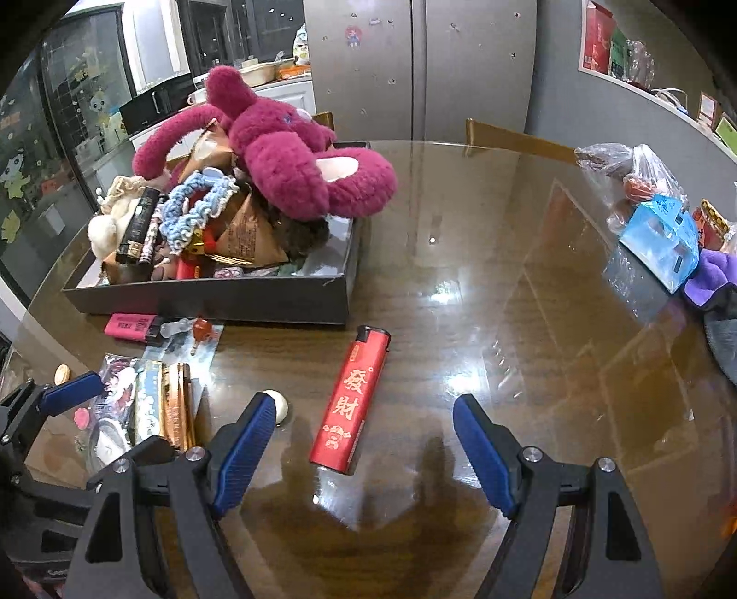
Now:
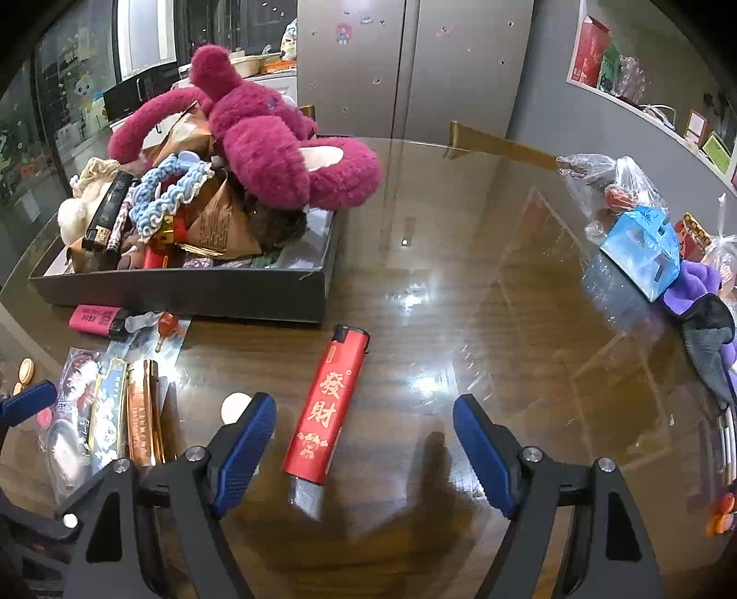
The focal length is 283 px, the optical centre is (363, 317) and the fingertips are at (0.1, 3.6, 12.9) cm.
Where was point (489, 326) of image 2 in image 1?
[518, 323]
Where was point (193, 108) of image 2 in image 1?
[213, 126]
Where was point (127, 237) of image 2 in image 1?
[159, 250]
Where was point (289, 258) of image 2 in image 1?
[314, 264]
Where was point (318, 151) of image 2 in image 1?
[335, 163]
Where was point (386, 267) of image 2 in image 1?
[413, 265]
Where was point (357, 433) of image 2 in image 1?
[381, 425]
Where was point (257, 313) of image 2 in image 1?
[285, 316]
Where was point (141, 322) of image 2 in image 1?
[176, 328]
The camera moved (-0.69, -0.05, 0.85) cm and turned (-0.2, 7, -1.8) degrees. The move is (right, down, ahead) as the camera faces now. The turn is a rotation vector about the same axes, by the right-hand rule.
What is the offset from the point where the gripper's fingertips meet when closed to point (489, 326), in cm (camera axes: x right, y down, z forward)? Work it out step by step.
In image 1: (518, 323)
Lens distortion: too large to triangulate
Estimated depth ≈ 16.7 cm
Right of the camera ≈ 8.0 cm
Down from the camera ≈ 0.6 cm
From the fingertips = (right, down, depth) - fingertips = (8.0, 0.6, 16.7) - (0.1, 3.6, 12.9) = (7.9, -3.0, 3.8) cm
Between the fingers? no
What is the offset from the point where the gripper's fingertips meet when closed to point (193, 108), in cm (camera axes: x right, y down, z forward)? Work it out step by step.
In image 1: (213, 126)
Lens distortion: too large to triangulate
Estimated depth ≈ 13.7 cm
Right of the camera ≈ -12.5 cm
Down from the camera ≈ -15.4 cm
From the fingertips = (right, down, depth) - fingertips = (-12.5, -15.4, 13.7) - (0.1, 3.6, 12.9) = (-12.6, -19.0, 0.8) cm
Between the fingers? no
